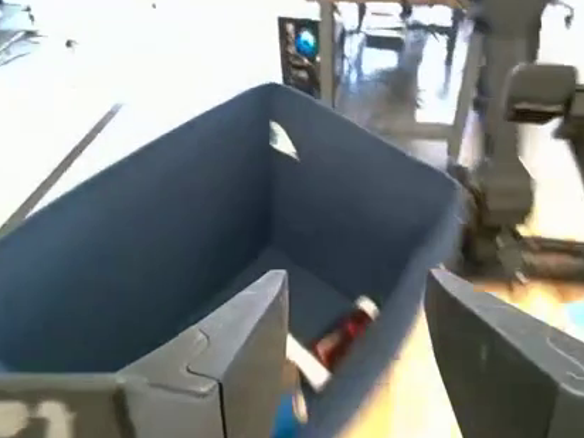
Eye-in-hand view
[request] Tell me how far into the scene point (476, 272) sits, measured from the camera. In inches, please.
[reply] 25.8 in
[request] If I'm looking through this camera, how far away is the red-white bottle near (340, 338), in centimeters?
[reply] 56.3 cm
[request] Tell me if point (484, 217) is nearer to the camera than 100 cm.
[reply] yes
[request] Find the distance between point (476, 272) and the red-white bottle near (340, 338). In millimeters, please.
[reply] 239 mm
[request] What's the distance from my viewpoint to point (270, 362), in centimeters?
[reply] 8.3 cm
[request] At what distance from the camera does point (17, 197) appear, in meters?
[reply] 2.353 m
